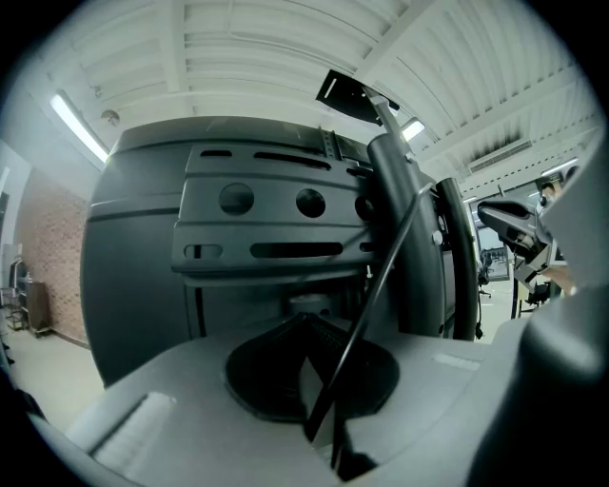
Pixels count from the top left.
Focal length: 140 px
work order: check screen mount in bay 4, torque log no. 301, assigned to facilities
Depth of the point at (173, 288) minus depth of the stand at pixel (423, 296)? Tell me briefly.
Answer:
It's 3.8 cm farther away.
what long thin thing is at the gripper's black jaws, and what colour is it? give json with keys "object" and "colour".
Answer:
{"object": "cable or thin rod", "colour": "black"}
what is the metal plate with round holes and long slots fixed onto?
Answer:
it's on the back of a big dark flat panel that looks like a screen.
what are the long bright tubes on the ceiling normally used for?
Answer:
they're used to light up the room.
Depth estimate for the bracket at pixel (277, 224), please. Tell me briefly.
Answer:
Roughly 11.5 cm from the viewpoint.
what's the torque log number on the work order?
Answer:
no. 301
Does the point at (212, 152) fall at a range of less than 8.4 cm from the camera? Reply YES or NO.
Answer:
NO
